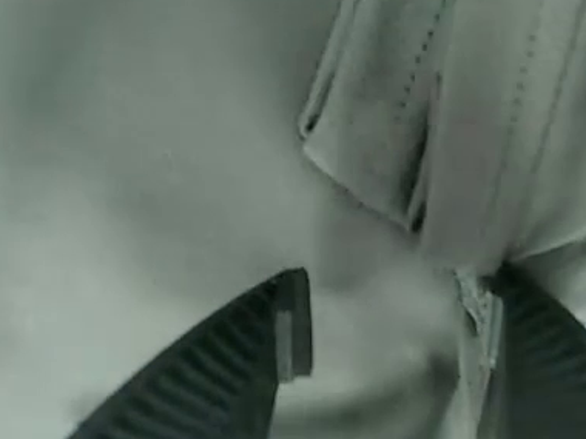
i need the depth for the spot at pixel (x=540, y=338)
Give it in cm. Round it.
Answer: 10 cm
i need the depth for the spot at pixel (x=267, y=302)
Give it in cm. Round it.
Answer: 12 cm
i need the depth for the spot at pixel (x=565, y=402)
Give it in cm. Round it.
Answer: 9 cm
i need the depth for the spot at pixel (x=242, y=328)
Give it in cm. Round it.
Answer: 11 cm
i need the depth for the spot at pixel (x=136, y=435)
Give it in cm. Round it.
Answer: 9 cm
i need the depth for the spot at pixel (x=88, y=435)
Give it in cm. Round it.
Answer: 9 cm
